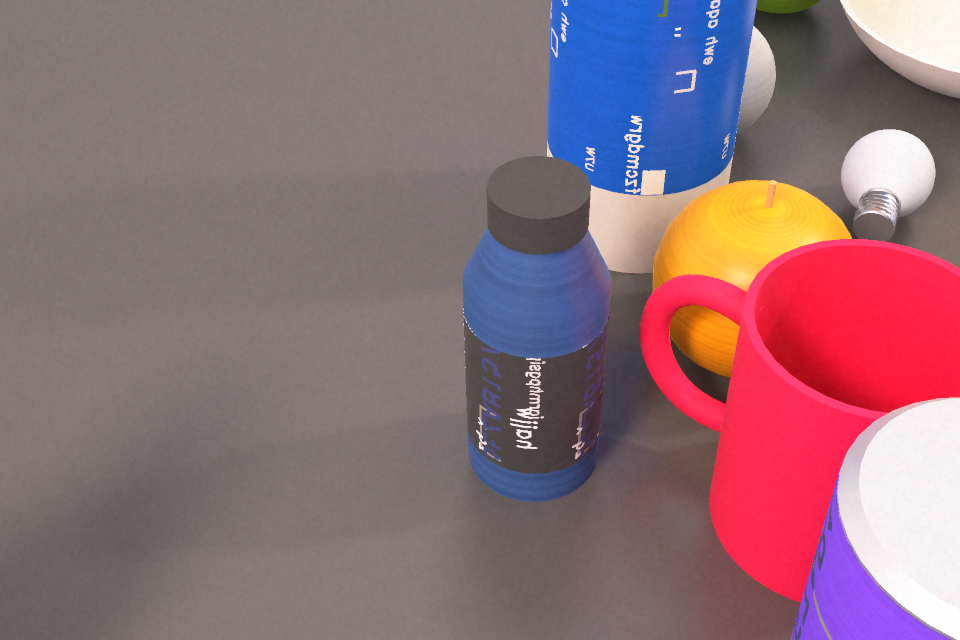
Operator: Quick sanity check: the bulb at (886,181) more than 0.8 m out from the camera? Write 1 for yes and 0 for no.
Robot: 0
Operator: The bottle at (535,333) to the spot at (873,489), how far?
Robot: 0.116 m
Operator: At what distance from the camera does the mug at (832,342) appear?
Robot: 0.399 m
